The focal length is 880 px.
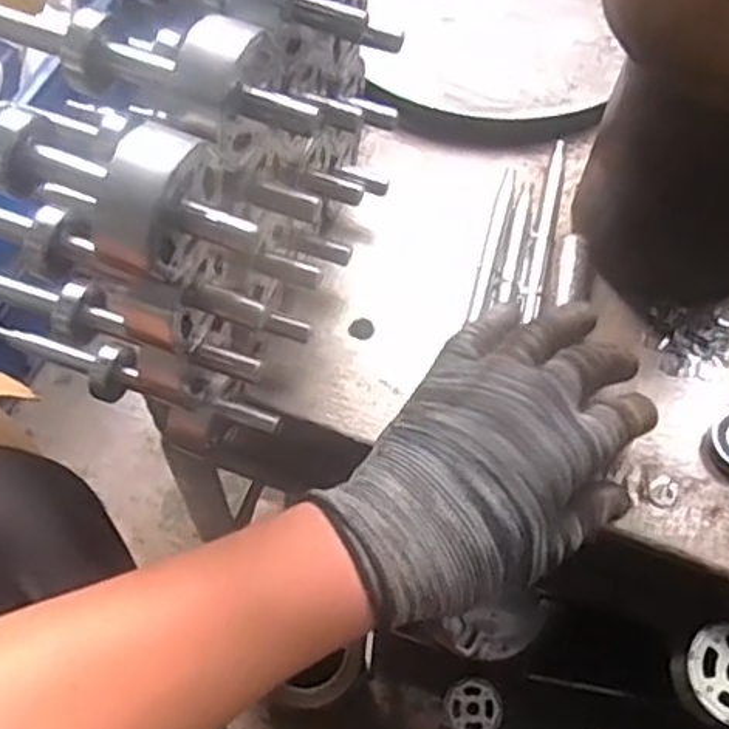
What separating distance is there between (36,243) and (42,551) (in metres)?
0.17

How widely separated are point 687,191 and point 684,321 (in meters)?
0.09

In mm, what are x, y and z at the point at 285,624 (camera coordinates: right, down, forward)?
(-32, 106, 362)

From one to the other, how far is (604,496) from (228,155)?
235 mm

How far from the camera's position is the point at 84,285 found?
41.0 centimetres

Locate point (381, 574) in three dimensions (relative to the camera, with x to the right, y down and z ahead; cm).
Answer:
(0.7, 8.9, 37.3)

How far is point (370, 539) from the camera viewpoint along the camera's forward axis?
1.232 ft

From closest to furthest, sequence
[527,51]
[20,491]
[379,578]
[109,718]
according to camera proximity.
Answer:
[109,718], [379,578], [20,491], [527,51]

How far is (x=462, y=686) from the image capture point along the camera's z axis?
0.81 meters

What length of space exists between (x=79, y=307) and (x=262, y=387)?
0.11m

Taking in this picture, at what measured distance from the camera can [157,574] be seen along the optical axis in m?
0.37

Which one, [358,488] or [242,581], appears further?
[358,488]

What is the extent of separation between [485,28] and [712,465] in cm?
31.8

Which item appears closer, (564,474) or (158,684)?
(158,684)

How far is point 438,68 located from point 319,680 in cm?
46.0

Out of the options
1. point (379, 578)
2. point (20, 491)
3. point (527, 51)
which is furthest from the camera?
point (527, 51)

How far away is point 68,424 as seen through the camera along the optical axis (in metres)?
0.93

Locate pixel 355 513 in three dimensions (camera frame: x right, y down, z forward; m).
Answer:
(-0.004, 0.064, 0.381)

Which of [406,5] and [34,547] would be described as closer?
[34,547]

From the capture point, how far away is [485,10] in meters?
0.59

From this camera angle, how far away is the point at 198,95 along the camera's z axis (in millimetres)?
303

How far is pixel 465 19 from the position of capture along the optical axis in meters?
0.59

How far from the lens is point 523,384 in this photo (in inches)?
15.96
